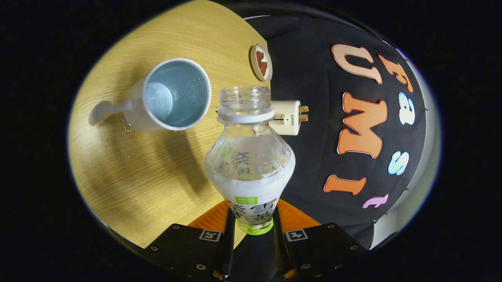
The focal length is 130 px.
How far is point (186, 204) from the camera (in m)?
0.216
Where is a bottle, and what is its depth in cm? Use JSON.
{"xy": [250, 161], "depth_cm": 6.6}
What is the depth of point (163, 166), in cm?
17.1
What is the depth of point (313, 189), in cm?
68.2
